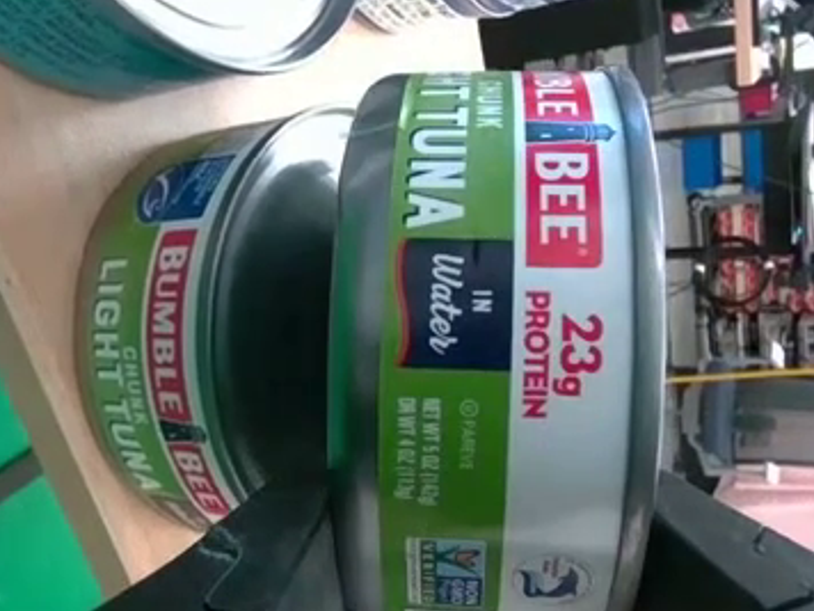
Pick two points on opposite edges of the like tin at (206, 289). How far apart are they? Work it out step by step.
Physical size ~ 6.7 cm
Edge pixels: (186, 521), (220, 132)
Size in the image = sqrt((220 - 186)**2 + (521 - 132)**2) = 390 px
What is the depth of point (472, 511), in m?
0.079
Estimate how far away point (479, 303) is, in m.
0.075
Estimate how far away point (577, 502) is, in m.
0.077
